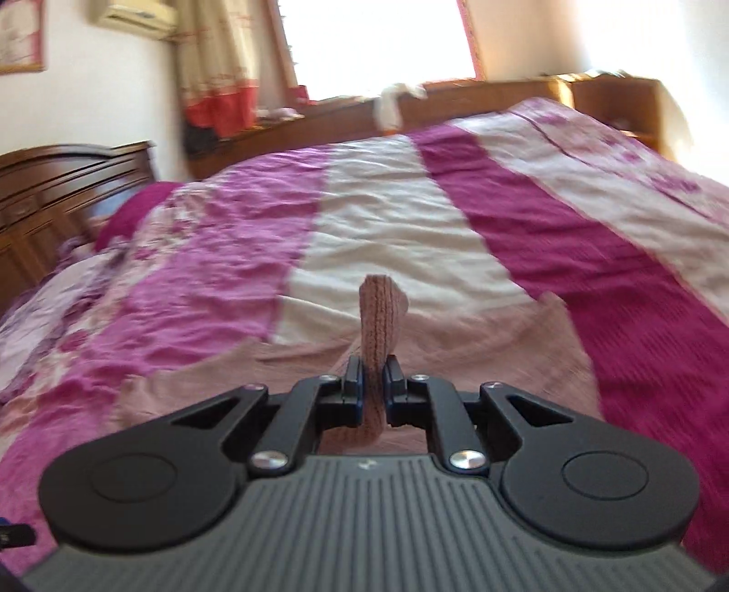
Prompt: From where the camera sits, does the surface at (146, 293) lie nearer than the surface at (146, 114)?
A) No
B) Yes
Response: B) Yes

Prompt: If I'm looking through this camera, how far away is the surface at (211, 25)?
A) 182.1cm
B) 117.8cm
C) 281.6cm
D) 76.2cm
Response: A) 182.1cm

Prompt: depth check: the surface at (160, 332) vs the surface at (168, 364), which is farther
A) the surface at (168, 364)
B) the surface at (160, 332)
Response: B) the surface at (160, 332)

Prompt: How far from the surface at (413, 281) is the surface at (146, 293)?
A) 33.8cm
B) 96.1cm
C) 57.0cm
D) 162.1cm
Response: C) 57.0cm

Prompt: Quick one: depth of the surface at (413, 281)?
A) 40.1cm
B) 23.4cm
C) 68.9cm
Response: A) 40.1cm

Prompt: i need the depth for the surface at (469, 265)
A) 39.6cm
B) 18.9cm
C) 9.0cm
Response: A) 39.6cm

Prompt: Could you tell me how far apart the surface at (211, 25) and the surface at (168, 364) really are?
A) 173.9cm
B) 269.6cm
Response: B) 269.6cm

